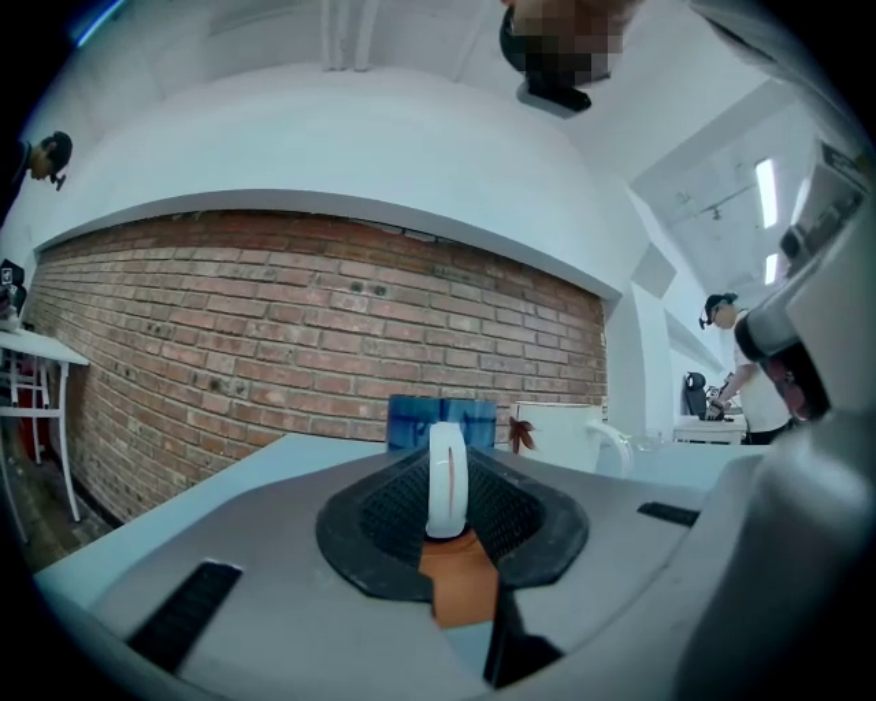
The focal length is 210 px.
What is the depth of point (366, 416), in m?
0.527
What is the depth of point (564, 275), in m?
0.754
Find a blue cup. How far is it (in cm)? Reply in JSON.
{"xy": [412, 415], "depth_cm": 11.9}
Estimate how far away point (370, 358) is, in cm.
55.7
